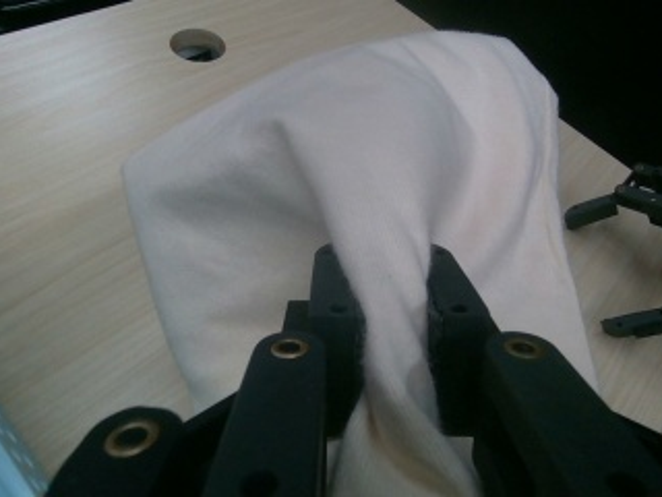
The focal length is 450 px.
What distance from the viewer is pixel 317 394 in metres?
0.061

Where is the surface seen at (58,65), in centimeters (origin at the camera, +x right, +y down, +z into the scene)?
(-22.2, -14.9, 36.6)

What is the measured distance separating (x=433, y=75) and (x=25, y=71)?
0.345 meters

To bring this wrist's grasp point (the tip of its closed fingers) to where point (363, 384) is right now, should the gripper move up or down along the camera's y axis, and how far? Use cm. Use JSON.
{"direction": "down", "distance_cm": 1.7}

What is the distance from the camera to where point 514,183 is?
0.504 feet

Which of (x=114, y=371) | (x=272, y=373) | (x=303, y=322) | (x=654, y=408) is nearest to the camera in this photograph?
(x=272, y=373)

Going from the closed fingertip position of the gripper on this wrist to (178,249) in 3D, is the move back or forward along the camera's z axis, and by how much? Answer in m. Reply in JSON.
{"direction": "forward", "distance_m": 0.023}

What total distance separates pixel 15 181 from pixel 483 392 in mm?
336

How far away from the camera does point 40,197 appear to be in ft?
0.979

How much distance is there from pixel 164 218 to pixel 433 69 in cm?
11.2

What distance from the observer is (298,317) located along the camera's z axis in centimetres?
8.8

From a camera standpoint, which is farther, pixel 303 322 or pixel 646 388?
pixel 646 388

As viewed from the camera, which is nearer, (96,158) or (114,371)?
(114,371)

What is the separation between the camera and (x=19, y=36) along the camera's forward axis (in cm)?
37.5

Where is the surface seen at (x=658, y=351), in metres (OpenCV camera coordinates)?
(0.247, 0.077, 0.333)

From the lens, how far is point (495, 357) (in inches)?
2.73

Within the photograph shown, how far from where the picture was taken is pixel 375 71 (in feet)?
0.522

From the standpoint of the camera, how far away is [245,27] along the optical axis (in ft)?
1.451

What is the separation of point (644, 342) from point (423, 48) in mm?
296

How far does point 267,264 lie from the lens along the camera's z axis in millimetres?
124

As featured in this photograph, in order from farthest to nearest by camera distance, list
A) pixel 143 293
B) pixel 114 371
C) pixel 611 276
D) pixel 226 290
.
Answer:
pixel 611 276 > pixel 143 293 > pixel 114 371 > pixel 226 290

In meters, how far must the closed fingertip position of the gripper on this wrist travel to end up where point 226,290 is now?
0.044

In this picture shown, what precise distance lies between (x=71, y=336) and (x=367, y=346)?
0.771ft

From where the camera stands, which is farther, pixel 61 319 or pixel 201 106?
pixel 201 106

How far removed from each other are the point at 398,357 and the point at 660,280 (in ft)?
1.297

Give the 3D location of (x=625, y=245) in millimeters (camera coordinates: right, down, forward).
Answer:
(257, -3, 387)

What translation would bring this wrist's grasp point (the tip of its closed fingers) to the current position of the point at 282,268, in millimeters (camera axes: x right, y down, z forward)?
(-24, -2, 8)
